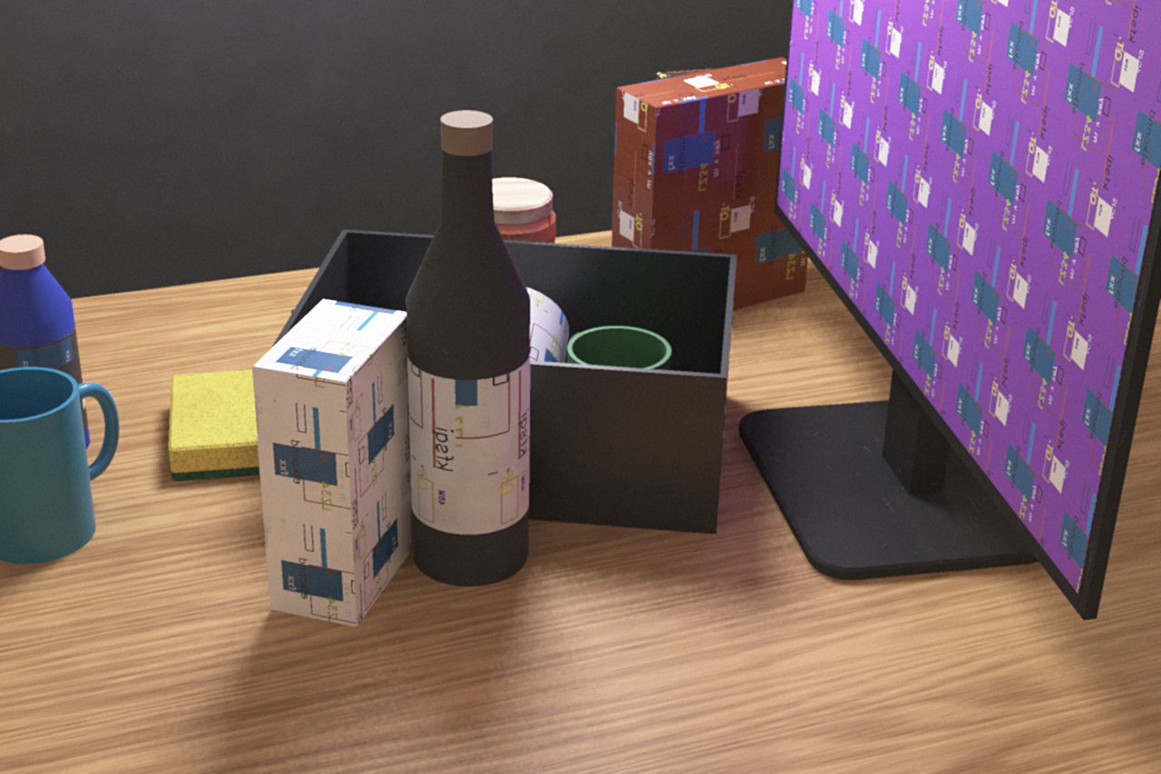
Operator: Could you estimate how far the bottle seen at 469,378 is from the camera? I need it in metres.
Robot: 1.03m
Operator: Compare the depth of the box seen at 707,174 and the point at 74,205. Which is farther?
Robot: the point at 74,205
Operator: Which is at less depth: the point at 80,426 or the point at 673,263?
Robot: the point at 80,426
